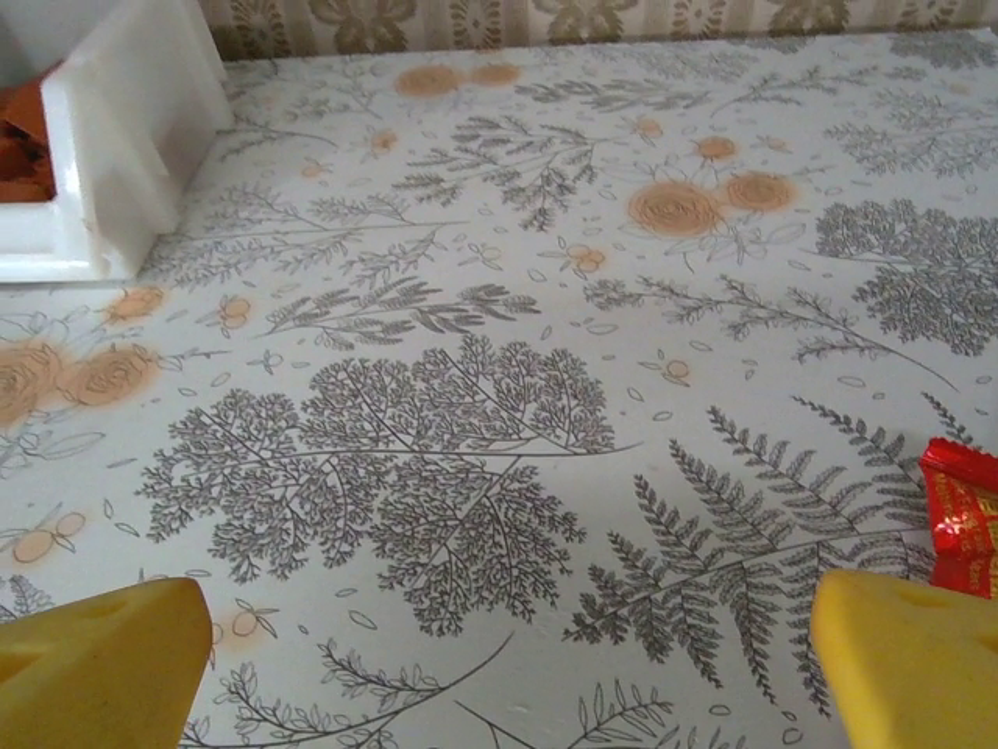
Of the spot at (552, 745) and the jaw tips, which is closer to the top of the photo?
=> The jaw tips
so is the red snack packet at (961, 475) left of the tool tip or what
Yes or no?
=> No
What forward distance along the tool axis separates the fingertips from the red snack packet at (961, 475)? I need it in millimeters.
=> About 69 millimeters
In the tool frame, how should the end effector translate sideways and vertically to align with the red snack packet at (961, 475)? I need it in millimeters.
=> 126 millimeters right; 24 millimeters down
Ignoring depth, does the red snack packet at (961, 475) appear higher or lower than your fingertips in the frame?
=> Higher
